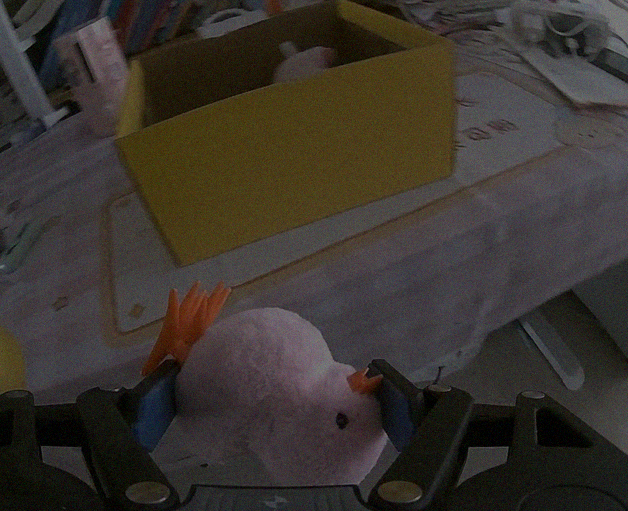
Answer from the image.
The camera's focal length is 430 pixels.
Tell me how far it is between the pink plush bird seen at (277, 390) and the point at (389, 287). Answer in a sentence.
As the crow flies, the pink plush bird seen at (277, 390) to the point at (389, 287) is 21.0 cm.
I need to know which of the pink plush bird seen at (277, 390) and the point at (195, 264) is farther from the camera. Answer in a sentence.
Of the pink plush bird seen at (277, 390) and the point at (195, 264), the one farther from the camera is the point at (195, 264).
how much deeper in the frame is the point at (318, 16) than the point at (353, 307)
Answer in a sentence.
The depth gap between the point at (353, 307) and the farther point at (318, 16) is 11.6 cm.
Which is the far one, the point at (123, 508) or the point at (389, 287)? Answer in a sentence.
In terms of distance to the camera, between the point at (123, 508) and the point at (389, 287) the larger belongs to the point at (389, 287).
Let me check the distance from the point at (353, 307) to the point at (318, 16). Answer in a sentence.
The straight-line distance between the point at (353, 307) and the point at (318, 16) is 32.2 cm.
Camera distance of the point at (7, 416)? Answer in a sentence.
Along the camera's viewing axis, the point at (7, 416) is 6.7 cm out.
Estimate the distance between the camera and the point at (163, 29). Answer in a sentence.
The point at (163, 29) has a depth from the camera of 71.6 cm.
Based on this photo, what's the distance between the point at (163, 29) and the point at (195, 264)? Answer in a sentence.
The point at (163, 29) and the point at (195, 264) are 62.7 cm apart.
